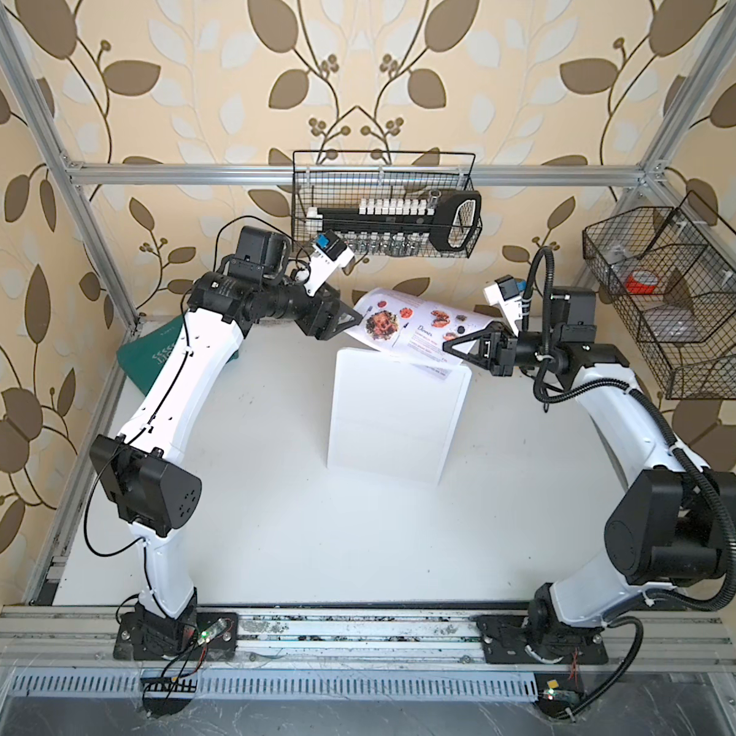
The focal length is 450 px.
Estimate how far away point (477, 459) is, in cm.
98.6
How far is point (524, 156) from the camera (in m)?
0.920
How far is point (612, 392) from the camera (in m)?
0.557
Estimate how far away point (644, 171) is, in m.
0.914
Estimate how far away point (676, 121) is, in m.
0.835
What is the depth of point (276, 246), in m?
0.613
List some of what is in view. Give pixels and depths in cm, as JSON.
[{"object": "aluminium frame bars", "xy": [651, 174], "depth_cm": 90.5}, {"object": "white narrow menu rack", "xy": [374, 400], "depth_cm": 78.1}, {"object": "red item in basket", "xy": [638, 281], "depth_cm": 82.0}]
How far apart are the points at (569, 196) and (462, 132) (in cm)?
29.5
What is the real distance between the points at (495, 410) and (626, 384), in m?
0.503
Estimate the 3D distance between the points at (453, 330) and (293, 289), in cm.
27.3
